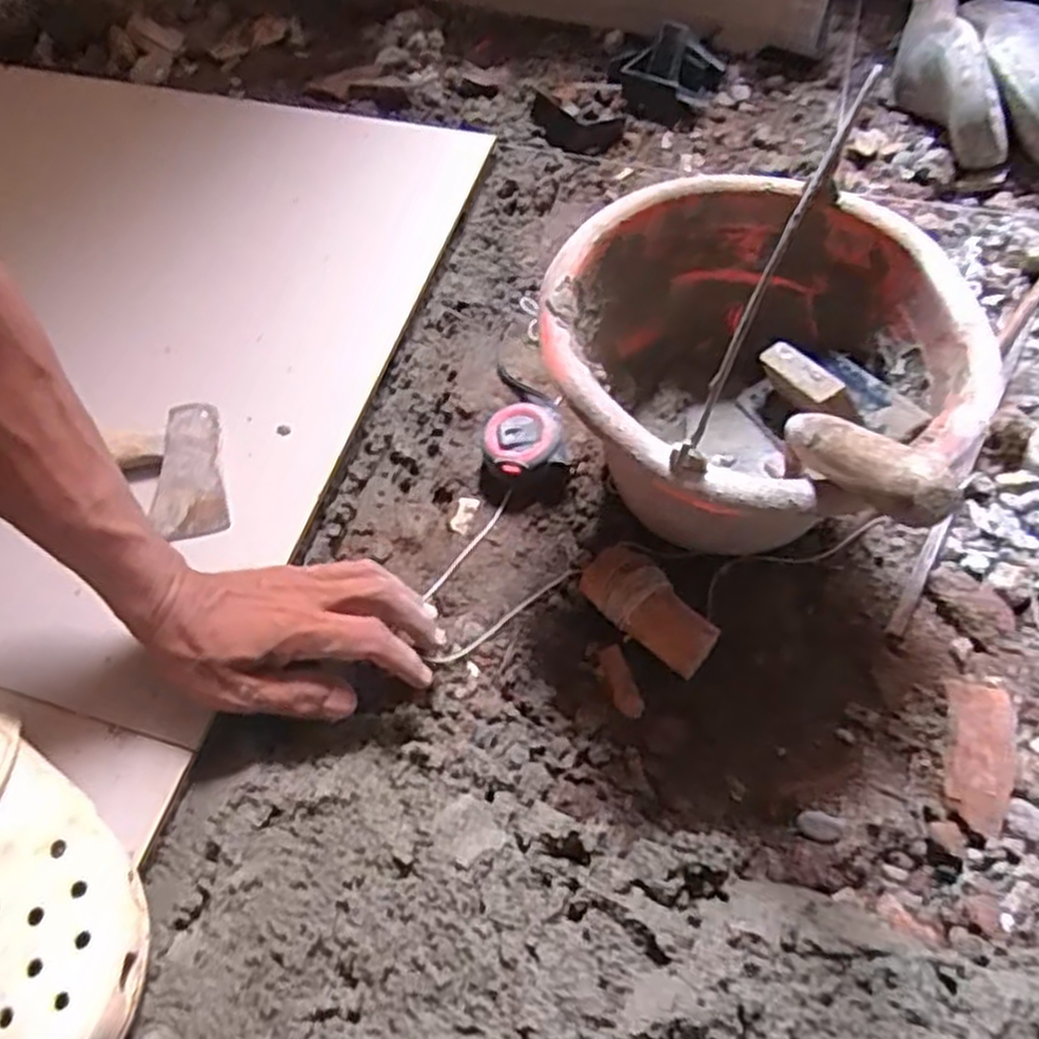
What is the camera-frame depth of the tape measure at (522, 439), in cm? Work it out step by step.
Opposite edges: (483, 439), (562, 439)
Actual size across the line of sight ≈ 6.0 cm
Size in pixels = 562 − 483 = 79 px
Focal length ≈ 830 px
Depth = focal length × actual size / size in pixels = 830 × 6.0 / 79 = 63.0 cm
